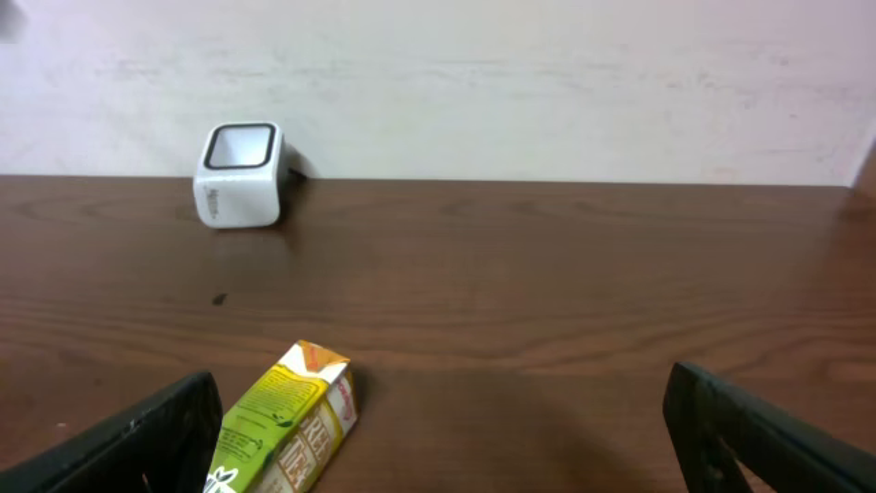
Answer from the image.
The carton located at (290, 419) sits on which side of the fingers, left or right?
left

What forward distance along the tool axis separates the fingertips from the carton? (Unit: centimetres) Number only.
8.7

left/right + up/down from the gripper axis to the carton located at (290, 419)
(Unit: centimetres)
7.0 left; 9.5 down

